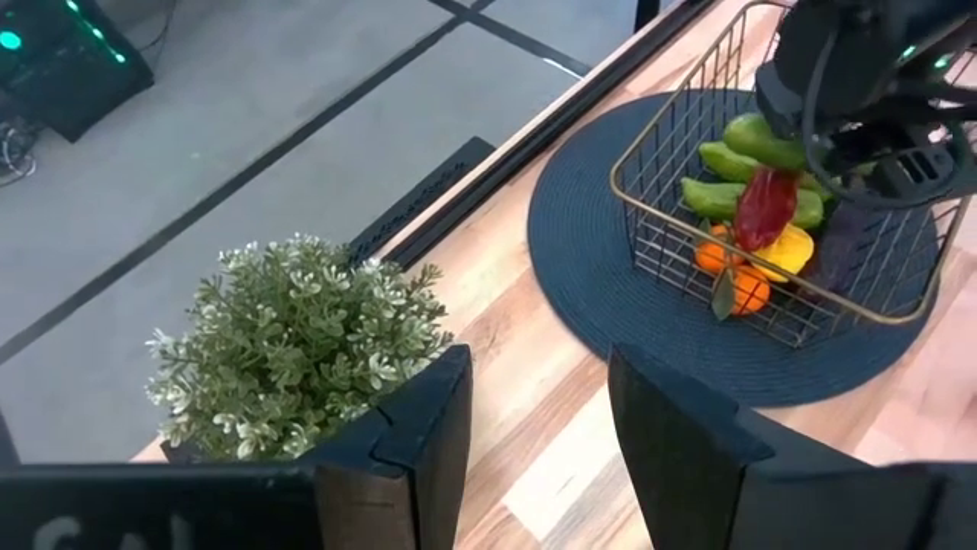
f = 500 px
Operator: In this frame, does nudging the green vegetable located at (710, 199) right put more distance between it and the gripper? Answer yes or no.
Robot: yes
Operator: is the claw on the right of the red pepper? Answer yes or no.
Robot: no
